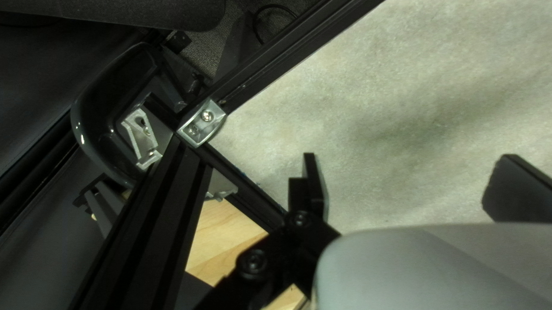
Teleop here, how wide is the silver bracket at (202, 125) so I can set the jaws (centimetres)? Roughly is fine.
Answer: 2
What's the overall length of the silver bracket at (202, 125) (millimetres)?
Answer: 34
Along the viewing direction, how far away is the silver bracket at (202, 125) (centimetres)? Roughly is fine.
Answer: 23
